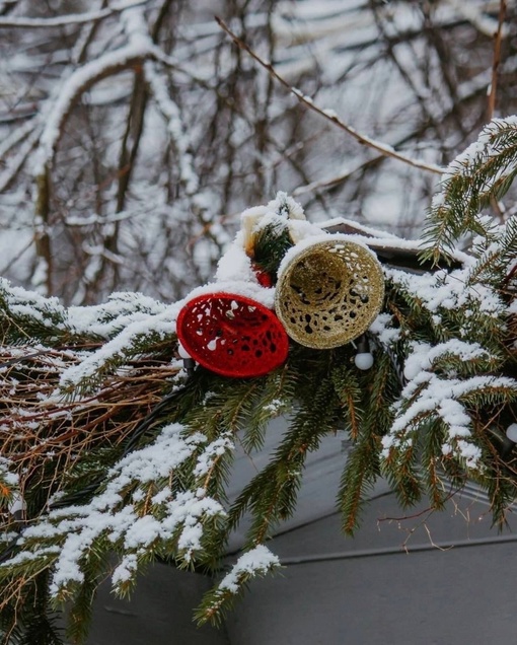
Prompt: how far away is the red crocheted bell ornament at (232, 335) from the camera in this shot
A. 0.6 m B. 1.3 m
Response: B.

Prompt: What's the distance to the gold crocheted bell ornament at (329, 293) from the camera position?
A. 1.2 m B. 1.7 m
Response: A.

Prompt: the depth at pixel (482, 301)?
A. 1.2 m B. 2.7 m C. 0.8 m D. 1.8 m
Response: A.

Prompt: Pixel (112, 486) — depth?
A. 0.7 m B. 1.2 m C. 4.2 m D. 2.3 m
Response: B.

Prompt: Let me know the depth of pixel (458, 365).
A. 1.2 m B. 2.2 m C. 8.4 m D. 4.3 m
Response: A.

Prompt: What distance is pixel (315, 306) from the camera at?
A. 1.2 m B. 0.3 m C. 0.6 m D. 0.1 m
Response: A.

